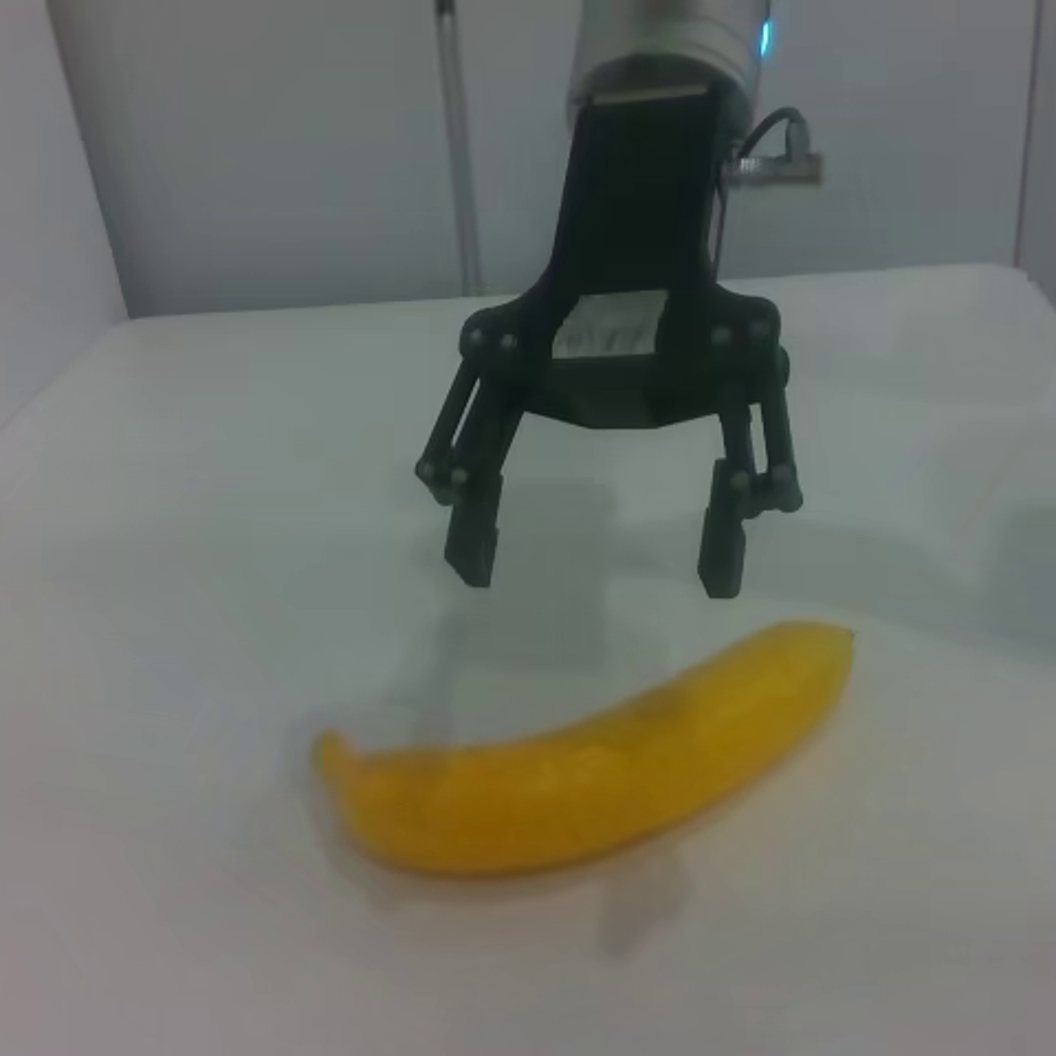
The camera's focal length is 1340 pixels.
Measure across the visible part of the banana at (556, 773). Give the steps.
Actual span ~ 16.3 cm
Opposite edges: (343, 824), (833, 707)
Span in the image = sqrt((833 - 343)**2 + (824 - 707)**2) = 504 px
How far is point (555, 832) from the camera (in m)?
0.39
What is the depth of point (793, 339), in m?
0.73
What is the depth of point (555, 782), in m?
0.39
